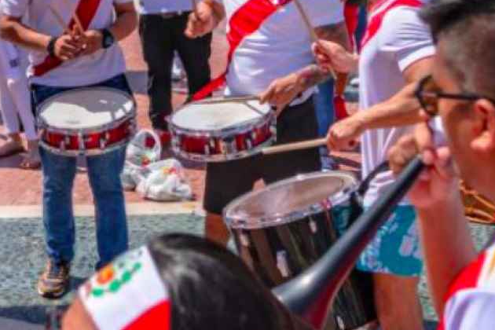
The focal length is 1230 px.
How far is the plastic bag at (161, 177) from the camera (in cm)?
720.7
